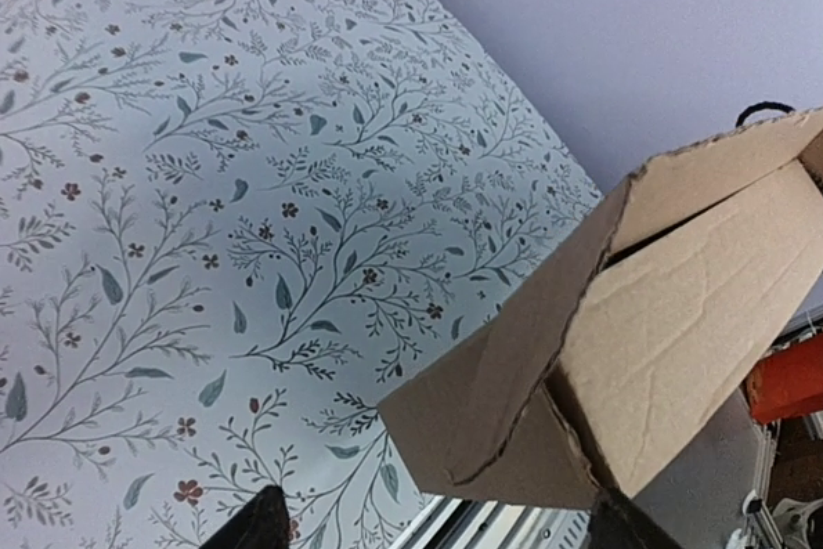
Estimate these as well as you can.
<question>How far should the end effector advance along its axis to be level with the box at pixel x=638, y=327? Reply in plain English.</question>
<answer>In the pointing direction, the distance still to close between the jaws and the box at pixel x=638, y=327 is 48 mm.</answer>
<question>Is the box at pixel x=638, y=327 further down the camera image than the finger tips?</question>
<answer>No.</answer>
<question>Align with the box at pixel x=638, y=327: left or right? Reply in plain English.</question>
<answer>To grasp the box at pixel x=638, y=327, the jaws have to slide right.</answer>
